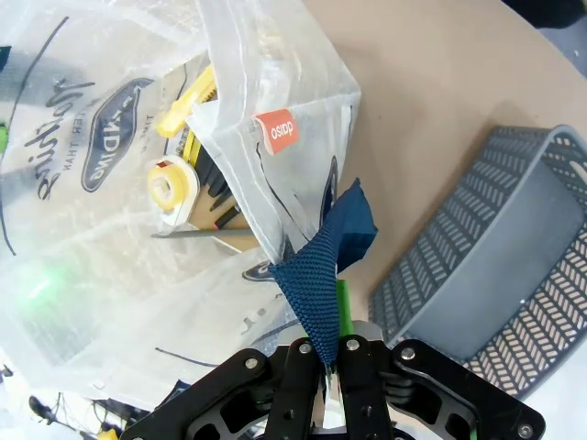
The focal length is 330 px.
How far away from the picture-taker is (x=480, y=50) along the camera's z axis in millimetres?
272

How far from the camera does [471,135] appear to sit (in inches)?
11.92

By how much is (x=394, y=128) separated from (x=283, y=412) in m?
0.303

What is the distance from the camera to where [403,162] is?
0.328 m

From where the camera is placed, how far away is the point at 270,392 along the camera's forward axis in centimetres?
9.6

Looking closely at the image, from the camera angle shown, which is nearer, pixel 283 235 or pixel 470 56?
pixel 283 235

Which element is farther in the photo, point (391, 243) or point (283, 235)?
point (391, 243)

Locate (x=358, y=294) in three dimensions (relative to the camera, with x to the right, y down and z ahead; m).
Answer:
(0.081, 0.075, 0.378)

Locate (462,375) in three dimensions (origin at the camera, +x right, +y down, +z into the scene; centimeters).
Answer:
(5.1, 4.2, 8.2)

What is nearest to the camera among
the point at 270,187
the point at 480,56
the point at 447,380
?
the point at 447,380

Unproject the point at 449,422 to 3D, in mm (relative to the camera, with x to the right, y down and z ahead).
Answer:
(48, 57, 80)

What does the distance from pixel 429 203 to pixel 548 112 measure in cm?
18.1

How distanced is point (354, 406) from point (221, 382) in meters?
0.040

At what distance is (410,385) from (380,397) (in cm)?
1.9

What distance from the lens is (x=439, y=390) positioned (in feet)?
0.266

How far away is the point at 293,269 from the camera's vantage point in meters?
0.110

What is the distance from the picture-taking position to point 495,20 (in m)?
0.257

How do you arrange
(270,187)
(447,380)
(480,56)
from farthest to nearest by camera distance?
(480,56)
(270,187)
(447,380)

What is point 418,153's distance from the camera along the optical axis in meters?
0.321

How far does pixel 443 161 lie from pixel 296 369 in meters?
0.296

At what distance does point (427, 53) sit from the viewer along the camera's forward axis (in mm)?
286

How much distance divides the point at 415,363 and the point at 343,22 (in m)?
0.321

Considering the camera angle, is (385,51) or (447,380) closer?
(447,380)
